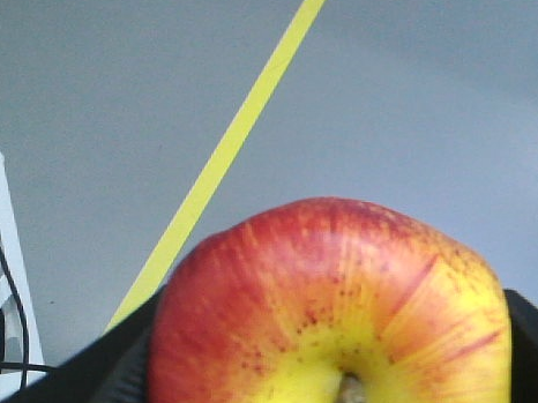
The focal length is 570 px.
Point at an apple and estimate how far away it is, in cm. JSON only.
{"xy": [331, 343], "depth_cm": 9.6}
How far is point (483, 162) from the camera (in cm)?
133.0
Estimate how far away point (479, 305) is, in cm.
9.9
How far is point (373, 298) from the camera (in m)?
0.096
